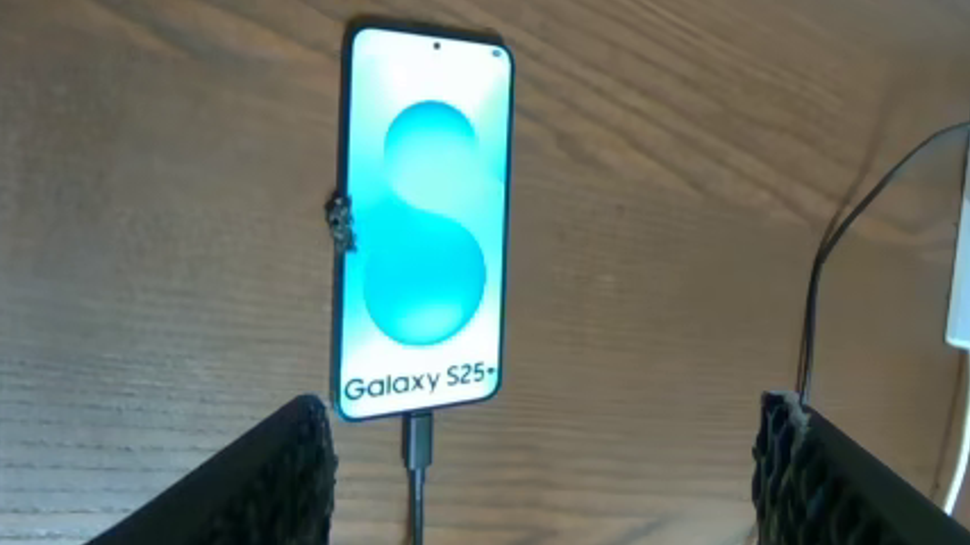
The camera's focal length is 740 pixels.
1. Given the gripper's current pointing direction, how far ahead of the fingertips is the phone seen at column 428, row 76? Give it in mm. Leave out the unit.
220
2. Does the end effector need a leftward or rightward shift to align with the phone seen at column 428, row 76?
left
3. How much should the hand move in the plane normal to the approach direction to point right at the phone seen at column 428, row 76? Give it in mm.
left by 53 and down by 22
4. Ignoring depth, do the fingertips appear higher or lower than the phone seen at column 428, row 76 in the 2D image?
lower
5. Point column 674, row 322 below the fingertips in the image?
no
